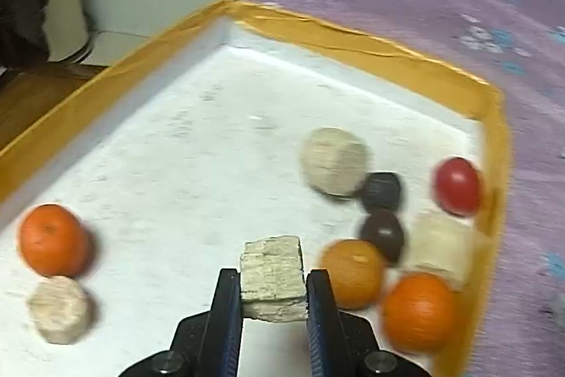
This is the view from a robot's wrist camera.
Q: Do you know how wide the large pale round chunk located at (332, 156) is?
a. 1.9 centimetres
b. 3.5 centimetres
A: b
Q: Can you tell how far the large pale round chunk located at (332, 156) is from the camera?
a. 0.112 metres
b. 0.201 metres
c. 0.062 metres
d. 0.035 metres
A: b
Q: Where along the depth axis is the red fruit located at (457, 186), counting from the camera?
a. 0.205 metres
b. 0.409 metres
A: a
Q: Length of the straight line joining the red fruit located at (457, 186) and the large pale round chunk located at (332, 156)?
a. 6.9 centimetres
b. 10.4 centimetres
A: a
